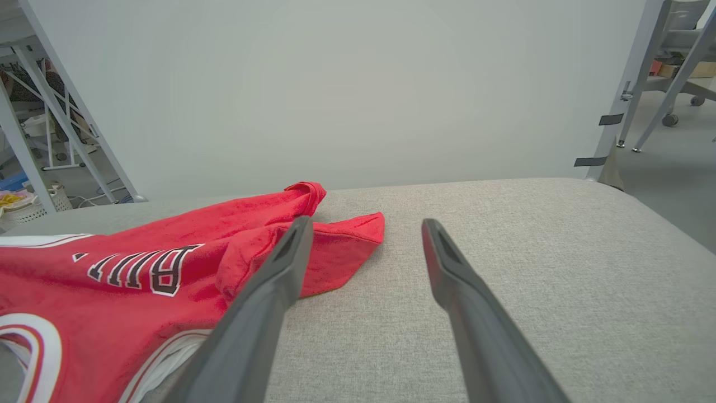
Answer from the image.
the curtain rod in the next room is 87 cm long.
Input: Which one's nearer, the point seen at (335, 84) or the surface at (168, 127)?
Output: The point seen at (335, 84), by the look of it.
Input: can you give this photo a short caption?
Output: A robot gripper reaches over a pale tabletop with a crumpled red garment lying on the left.
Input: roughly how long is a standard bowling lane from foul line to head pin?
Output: about 18 metres (60 feet)
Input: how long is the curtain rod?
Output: The curtain rod is 87 cm long.
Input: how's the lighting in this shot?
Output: It's bright and fairly even, with only soft shadows.
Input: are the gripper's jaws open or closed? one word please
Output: open
